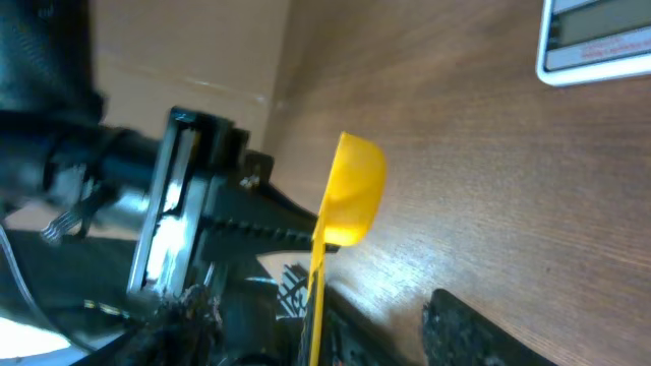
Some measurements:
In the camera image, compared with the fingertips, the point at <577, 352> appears lower.
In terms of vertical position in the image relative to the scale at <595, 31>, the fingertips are further down.
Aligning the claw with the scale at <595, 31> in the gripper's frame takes 16.4 cm right and 7.2 cm up.
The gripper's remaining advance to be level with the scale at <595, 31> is 14.8 cm.
